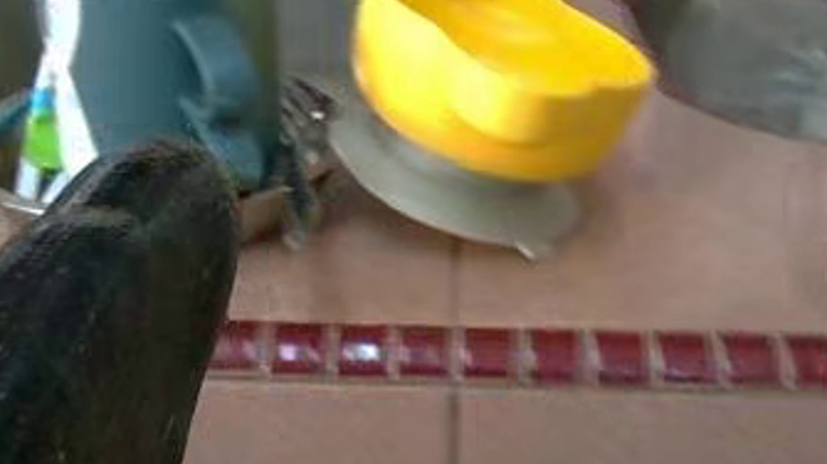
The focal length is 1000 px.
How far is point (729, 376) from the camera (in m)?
0.295
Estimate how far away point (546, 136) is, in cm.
30.1
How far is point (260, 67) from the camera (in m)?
0.334
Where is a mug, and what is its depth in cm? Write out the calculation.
Position in the image: (178, 50)
Edges: (73, 67), (276, 57)
Apparent span = sqrt((276 - 73)^2 + (67 - 57)^2) = 203 px
Real span: about 6.4 cm
Distance = focal length * real span / apparent span = 1000 * 6.4 / 203 = 31.5 cm
